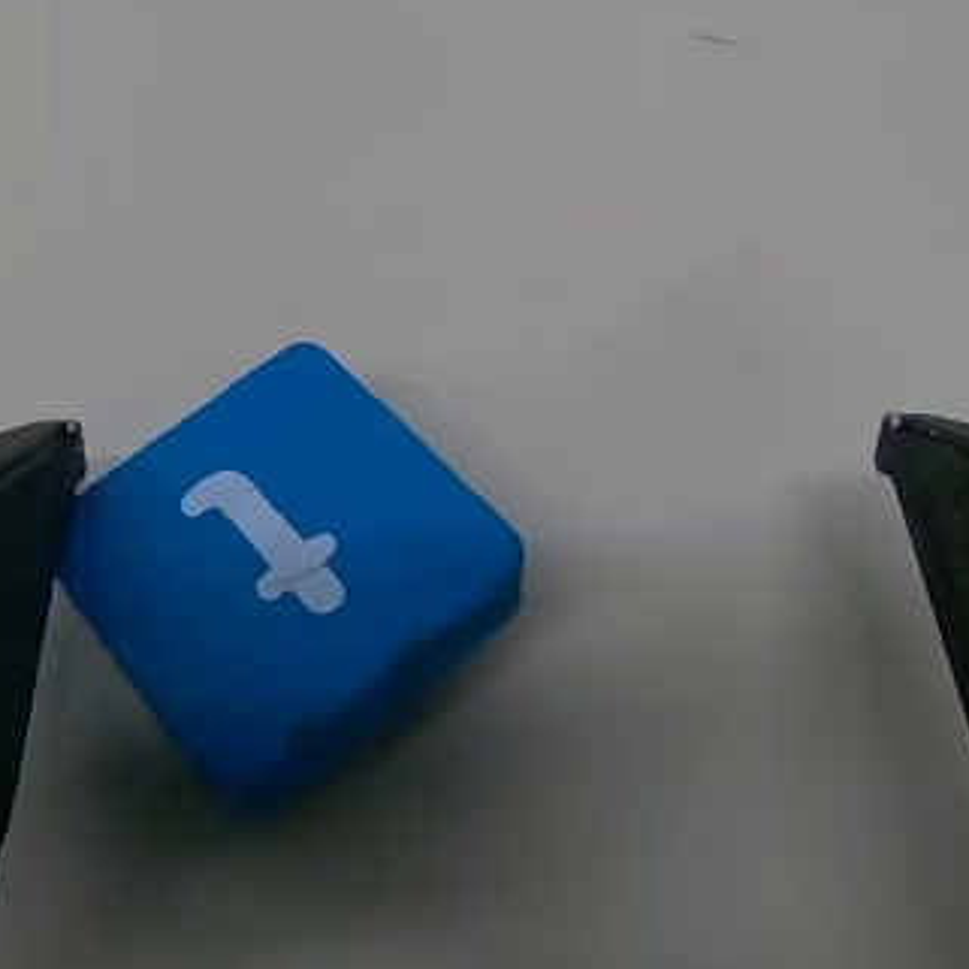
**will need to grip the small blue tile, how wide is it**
Around 3.0 cm

